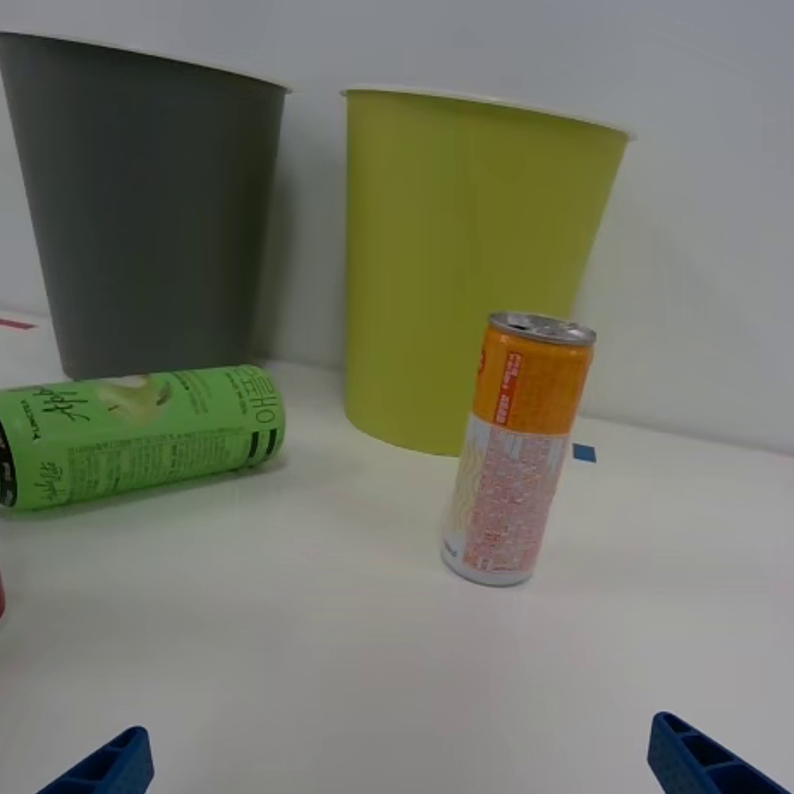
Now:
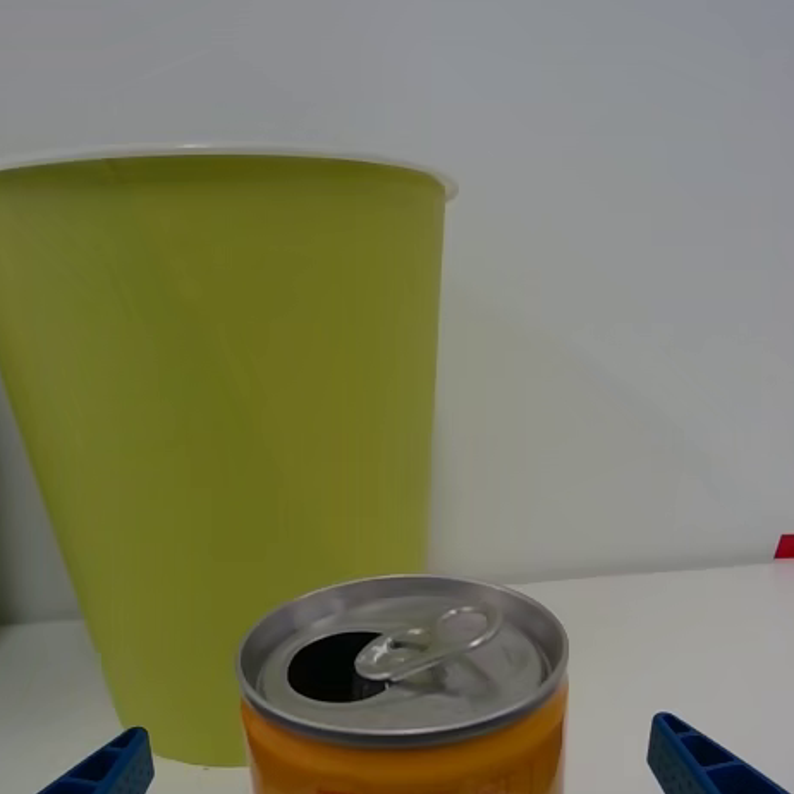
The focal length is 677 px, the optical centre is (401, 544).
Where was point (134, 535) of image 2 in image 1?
[405, 299]
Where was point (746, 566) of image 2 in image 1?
[776, 455]
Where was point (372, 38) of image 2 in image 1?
[621, 5]
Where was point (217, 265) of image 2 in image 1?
[494, 164]
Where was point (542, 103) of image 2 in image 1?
[727, 74]
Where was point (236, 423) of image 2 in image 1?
[477, 250]
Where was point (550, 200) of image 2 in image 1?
[711, 147]
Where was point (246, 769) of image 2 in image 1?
[419, 452]
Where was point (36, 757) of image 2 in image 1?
[304, 419]
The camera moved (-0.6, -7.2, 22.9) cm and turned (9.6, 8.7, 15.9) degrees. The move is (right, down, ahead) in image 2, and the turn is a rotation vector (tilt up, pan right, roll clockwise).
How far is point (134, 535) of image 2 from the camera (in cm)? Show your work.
Same point in image 1: (405, 299)
Lens distortion: small
Corrected for the turn = (405, 299) rotated by (-9.6, -8.7, -15.9) degrees = (254, 439)
Parallax in x = 254 - 134 = 120 px
Pixels from centre = 254 - 401 = -147 px
Depth = (focal length * move right - pixels from centre * move ahead) / parallax = (677 * (-0.6) - (-147) * 22.9) / 120 = (-406.2 - (-3366.3)) / 120 = 2960.1 / 120 = 24.7 cm
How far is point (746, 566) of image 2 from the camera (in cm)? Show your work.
Same point in image 1: (776, 455)
Lens distortion: small
Corrected for the turn = (776, 455) rotated by (-9.6, -8.7, -15.9) degrees = (627, 492)
Parallax in x = 627 - 746 = -119 px
Pixels from centre = 627 - 401 = 226 px
Depth = (focal length * move right - pixels from centre * move ahead) / parallax = (677 * (-0.6) - 226 * 22.9) / (-119) = (-406.2 - 5175.4) / (-119) = -5581.6 / (-119) = 46.9 cm
